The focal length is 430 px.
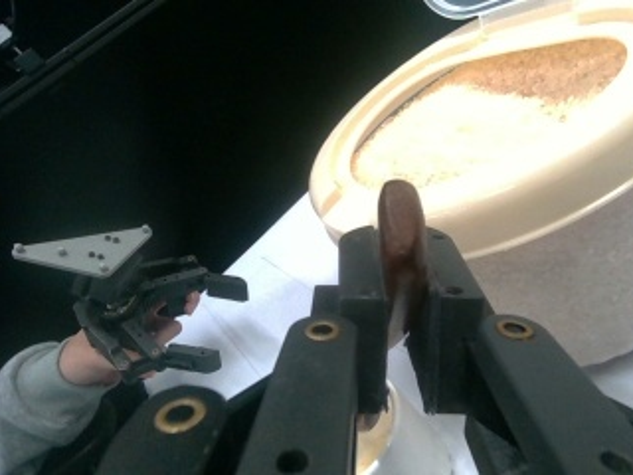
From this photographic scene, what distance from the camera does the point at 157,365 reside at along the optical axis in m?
0.345

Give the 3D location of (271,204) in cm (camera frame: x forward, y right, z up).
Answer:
(135.2, -13.4, 10.1)

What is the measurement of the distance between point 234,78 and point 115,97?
0.307 m

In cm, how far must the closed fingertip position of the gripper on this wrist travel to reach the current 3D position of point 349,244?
1.5

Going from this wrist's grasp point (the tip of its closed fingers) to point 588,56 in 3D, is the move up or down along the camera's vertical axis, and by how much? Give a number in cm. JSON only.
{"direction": "up", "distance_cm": 9.4}

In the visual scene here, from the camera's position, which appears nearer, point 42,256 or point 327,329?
point 327,329

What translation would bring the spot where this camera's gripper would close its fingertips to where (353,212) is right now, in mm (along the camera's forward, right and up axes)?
(87, -1, 18)

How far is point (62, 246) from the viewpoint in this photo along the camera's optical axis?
353 millimetres

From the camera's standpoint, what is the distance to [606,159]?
0.431 ft

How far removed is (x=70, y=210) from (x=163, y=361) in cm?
90.0

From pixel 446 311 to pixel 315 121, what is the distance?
1.338 meters

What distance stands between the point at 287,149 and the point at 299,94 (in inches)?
6.72

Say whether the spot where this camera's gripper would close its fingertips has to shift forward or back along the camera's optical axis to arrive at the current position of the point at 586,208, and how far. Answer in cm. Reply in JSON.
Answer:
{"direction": "forward", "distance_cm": 2.5}

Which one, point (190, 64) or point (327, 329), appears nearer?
point (327, 329)

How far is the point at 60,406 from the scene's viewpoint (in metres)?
0.458

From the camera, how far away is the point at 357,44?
1361 mm

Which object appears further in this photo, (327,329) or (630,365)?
(630,365)

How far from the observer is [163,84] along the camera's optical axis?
44.54 inches

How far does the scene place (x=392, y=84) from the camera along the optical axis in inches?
11.32

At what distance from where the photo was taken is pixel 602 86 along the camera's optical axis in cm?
18.5

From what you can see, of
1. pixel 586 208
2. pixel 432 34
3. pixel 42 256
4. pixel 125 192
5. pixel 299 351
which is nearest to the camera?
pixel 299 351

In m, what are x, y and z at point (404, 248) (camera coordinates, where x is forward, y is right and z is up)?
(0.082, 0.017, -0.002)

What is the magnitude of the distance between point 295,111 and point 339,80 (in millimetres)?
183

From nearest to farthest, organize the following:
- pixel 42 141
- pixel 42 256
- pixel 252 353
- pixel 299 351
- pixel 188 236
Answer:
pixel 299 351 → pixel 42 256 → pixel 252 353 → pixel 42 141 → pixel 188 236

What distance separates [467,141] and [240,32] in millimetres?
1138

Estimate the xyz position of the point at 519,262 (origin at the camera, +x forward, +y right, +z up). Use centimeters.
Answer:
(16.5, 8.1, -1.0)

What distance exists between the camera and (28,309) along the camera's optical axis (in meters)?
1.098
